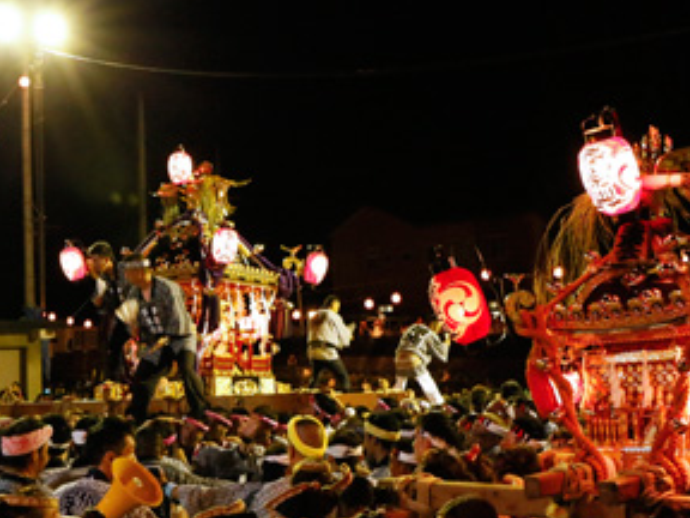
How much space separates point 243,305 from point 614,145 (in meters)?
11.1

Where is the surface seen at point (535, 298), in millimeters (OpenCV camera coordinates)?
(1684, 367, 8867)

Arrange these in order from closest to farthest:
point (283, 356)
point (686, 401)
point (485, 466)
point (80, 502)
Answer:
point (80, 502) → point (485, 466) → point (686, 401) → point (283, 356)

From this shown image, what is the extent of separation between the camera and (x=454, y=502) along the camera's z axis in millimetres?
4073

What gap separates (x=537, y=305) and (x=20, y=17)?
12350 mm

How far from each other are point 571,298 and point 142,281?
14.9ft

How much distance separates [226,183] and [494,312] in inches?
356

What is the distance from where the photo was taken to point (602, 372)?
28.3 ft

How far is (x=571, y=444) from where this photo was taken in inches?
311

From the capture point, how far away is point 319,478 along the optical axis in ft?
15.0

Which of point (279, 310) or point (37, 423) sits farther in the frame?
point (279, 310)

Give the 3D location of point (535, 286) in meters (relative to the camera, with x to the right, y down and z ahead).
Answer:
(1.73, 0.27, 9.13)

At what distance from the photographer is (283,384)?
1979 cm

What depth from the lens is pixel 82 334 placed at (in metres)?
34.6

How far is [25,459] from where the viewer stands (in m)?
4.89

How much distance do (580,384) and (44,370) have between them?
19.3 meters

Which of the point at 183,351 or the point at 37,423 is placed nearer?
the point at 37,423

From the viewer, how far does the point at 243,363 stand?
60.7 feet

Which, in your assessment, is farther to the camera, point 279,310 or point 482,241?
point 482,241

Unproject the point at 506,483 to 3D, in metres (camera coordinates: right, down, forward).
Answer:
(1.00, 1.40, 6.07)

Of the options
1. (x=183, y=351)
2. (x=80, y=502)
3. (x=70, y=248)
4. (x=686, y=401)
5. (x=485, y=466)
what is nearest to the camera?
(x=80, y=502)

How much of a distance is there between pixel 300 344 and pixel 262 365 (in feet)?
55.9

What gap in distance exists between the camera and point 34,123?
1791 centimetres
